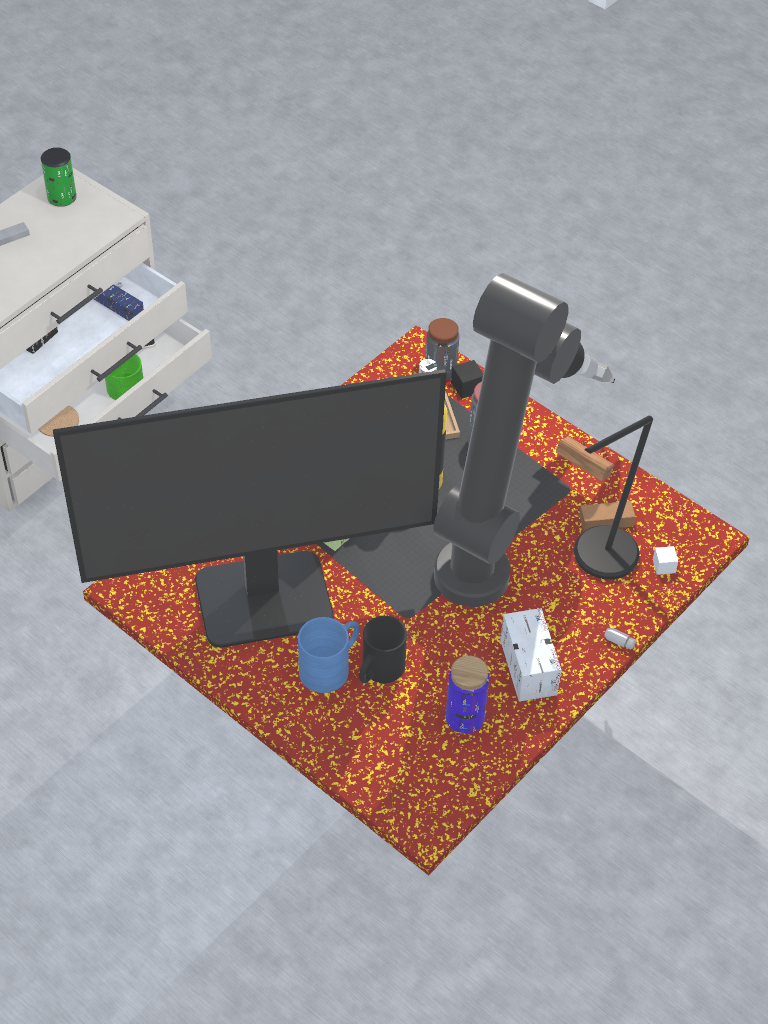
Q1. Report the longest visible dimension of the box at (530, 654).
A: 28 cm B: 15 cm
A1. B

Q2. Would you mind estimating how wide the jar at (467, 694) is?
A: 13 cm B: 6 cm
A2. B

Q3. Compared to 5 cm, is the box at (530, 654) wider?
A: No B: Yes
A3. B

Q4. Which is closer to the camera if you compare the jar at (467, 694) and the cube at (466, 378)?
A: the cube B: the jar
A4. B

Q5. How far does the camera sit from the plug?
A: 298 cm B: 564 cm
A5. A

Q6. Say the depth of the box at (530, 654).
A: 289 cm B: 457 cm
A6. A

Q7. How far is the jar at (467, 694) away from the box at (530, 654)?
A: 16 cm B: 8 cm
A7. A

